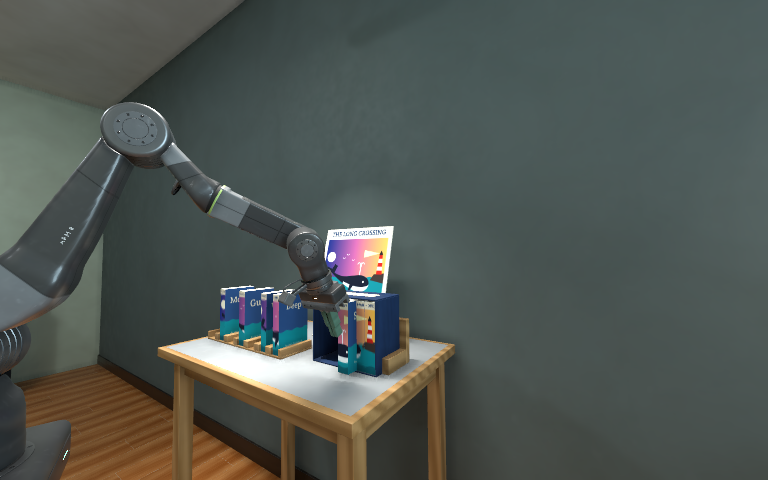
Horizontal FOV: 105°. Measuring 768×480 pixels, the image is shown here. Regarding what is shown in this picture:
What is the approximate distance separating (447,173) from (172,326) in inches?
87.84

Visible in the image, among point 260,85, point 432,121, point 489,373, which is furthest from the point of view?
point 260,85

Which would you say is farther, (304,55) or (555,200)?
(304,55)

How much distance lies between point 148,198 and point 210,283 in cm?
120.1

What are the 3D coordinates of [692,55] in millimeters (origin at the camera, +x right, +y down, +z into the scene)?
(737, -441, 705)

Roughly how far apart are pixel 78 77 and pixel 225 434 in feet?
10.24

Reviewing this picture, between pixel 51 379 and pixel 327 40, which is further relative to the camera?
pixel 51 379

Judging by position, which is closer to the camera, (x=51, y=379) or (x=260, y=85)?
(x=260, y=85)

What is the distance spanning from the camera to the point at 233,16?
182.5cm

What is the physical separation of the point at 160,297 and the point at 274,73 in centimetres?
186.2

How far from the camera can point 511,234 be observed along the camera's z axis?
911mm

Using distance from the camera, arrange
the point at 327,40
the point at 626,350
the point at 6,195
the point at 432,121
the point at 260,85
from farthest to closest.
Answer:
the point at 6,195
the point at 260,85
the point at 327,40
the point at 432,121
the point at 626,350

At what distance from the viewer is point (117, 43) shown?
6.930 ft

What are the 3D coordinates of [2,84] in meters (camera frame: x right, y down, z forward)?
(-3.269, -1.332, 2.531)

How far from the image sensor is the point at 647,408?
28.63 inches

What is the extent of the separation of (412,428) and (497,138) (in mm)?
1047

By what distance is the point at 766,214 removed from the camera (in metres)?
0.63

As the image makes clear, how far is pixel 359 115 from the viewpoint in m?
1.25

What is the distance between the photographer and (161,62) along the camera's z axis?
2.32 m

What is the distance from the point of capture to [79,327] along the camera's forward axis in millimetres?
2874

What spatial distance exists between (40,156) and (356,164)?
11.083 feet

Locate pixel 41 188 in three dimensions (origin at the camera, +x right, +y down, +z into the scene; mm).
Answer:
(-3128, -470, 2698)

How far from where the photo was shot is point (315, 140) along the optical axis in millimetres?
1394
